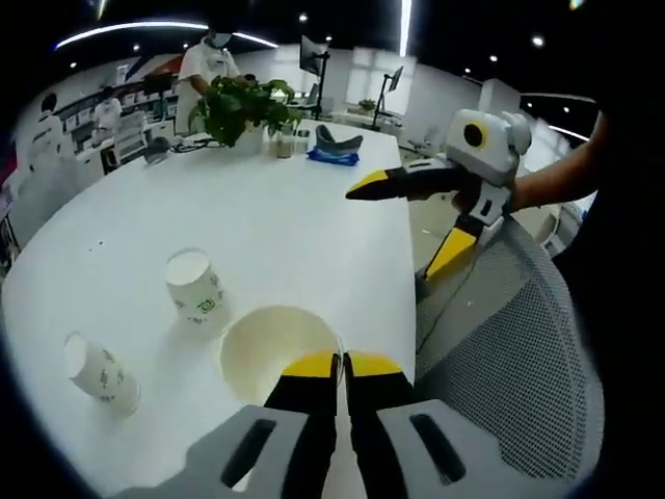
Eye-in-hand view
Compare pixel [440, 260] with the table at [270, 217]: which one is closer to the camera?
Closer: pixel [440, 260]

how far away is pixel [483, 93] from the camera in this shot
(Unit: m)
Approximately 3.196 m.

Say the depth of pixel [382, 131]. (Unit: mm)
Close to 2839 mm.

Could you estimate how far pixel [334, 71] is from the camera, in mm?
It's 4156 mm away.

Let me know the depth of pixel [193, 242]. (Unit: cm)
Somewhere near 31.1 cm.

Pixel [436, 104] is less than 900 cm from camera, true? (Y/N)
Y.

